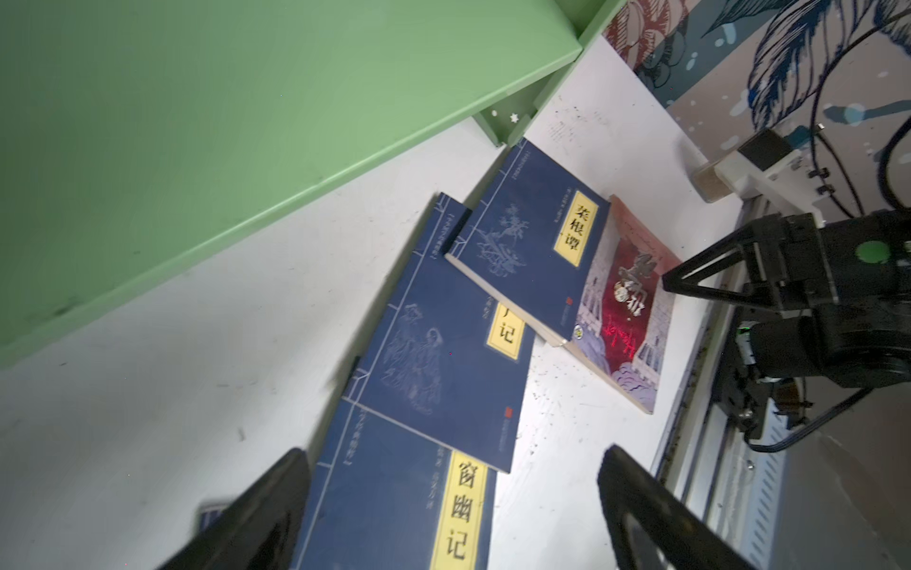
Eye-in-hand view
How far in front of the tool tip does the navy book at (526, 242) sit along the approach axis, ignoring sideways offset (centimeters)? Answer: I'd say 22.4 centimetres.
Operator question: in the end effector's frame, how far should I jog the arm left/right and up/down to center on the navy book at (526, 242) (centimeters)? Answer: Move 7.0 centimetres right and 2.1 centimetres down.
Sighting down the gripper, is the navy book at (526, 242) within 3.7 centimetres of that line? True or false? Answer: false
